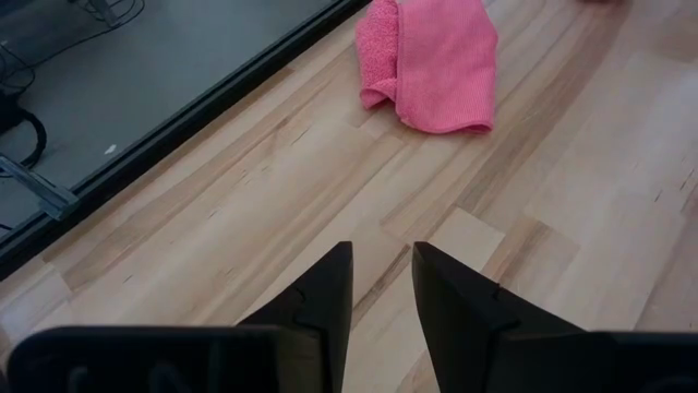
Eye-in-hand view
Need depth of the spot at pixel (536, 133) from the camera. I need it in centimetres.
Approximately 31.1 cm.

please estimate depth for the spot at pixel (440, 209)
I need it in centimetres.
28.2 cm, roughly.

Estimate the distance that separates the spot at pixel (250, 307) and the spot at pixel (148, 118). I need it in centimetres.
About 169.9 cm.

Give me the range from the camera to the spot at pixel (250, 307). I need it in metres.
0.257 m or so.

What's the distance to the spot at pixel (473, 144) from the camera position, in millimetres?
The spot at pixel (473, 144) sits about 312 mm away.

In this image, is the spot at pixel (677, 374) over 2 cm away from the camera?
Yes

